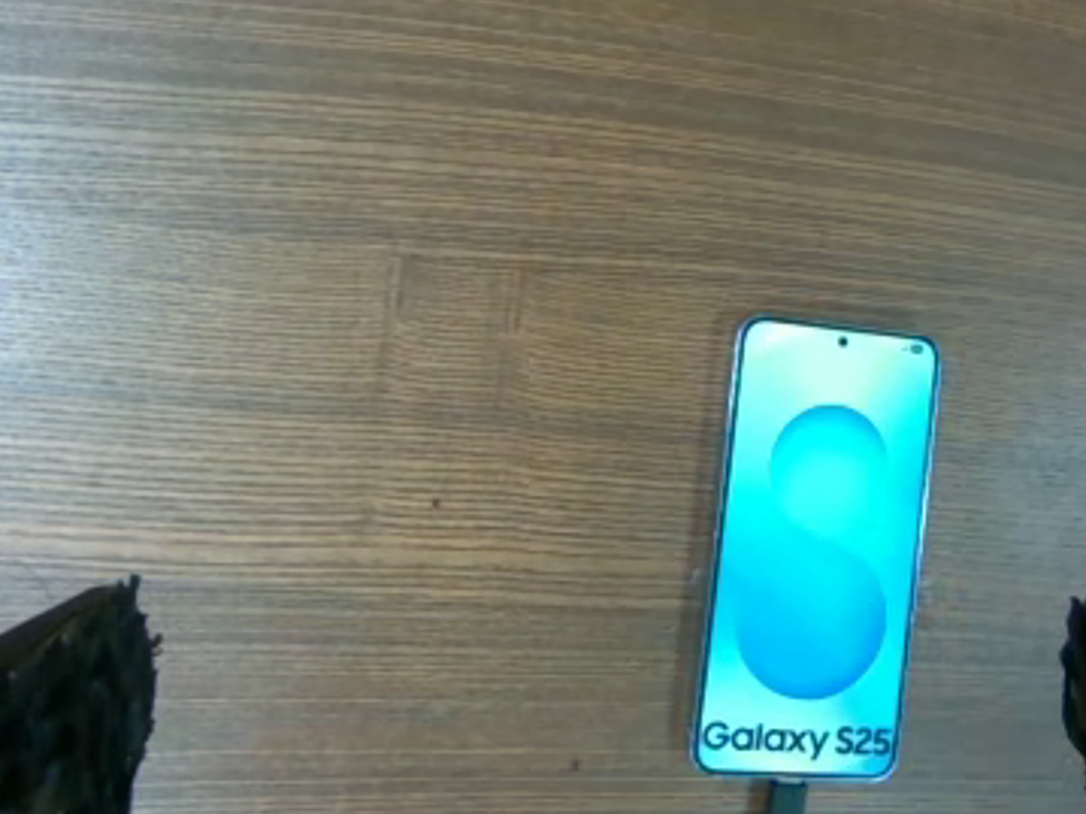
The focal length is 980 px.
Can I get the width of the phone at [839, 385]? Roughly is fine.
I'd say 7cm.
